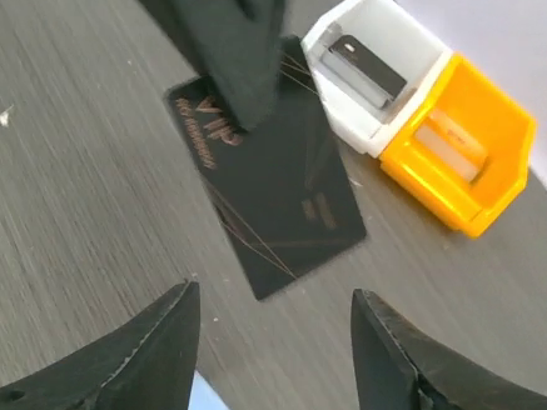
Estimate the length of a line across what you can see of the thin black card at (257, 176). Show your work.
True size ~ 5.0 cm
Edge pixels: (211, 197), (335, 141)
Apparent size = sqrt((335 - 211)**2 + (197 - 141)**2) = 136 px
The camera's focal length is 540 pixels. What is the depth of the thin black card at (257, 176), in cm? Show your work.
Depth = focal length * true size / apparent size = 540 * 5.0 / 136 = 19.9 cm
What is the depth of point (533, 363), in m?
0.49
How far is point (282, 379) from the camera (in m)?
0.35
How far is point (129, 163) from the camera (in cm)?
39.4
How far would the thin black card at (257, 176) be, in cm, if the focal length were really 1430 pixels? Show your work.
Depth = focal length * true size / apparent size = 1430 * 5.0 / 136 = 52.6 cm
